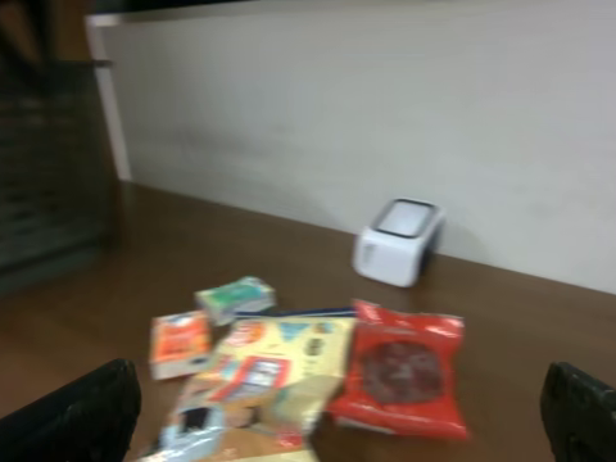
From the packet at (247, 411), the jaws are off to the right as seen in the photo.
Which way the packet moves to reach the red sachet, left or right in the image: right.
